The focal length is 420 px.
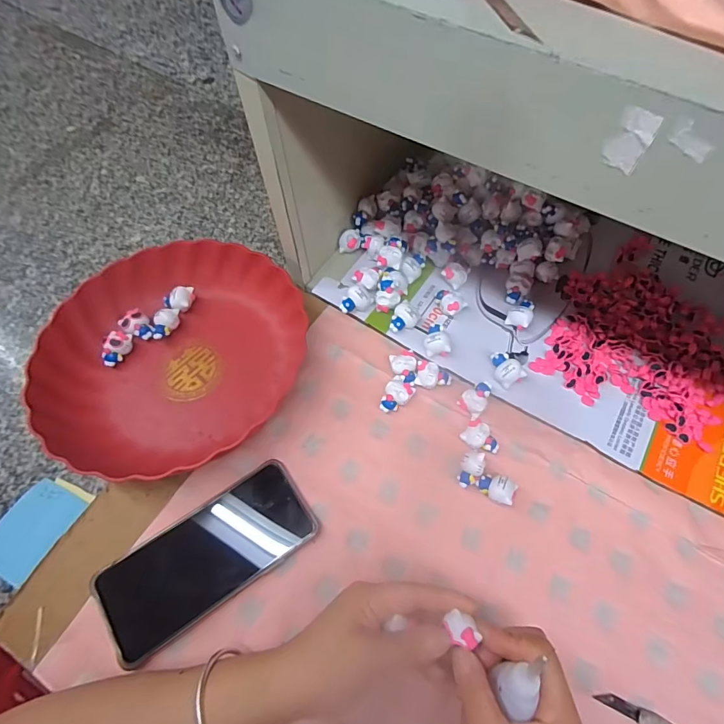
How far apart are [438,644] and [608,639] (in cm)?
15.3

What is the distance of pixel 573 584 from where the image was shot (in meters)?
0.326

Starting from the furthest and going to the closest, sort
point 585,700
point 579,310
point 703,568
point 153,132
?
point 153,132 → point 579,310 → point 703,568 → point 585,700

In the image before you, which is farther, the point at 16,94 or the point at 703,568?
the point at 16,94

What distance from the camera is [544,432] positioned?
1.254ft

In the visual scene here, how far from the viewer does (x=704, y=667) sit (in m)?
0.294

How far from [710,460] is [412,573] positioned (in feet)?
0.937

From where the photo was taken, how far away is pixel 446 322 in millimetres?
435

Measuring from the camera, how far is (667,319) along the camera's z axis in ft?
1.369

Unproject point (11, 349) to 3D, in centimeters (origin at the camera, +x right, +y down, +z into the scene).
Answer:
(-35.3, -1.2, 46.3)

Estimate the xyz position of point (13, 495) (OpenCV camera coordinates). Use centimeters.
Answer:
(-29.8, 11.6, 38.6)

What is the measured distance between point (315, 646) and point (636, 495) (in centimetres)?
29.3

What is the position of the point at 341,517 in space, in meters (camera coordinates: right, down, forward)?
(-0.016, 0.134, 0.361)

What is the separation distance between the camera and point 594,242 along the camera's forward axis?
483 mm

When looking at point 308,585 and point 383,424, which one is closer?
point 308,585

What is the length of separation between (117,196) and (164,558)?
1.464 feet

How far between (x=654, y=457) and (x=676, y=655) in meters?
0.155

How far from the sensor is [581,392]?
0.389 meters

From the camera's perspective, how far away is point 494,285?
1.485ft

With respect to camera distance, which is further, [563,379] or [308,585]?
[563,379]

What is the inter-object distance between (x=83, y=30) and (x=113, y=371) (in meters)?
0.631

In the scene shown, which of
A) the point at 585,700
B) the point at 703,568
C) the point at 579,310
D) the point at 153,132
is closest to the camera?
the point at 585,700

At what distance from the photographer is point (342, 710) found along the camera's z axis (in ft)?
0.957
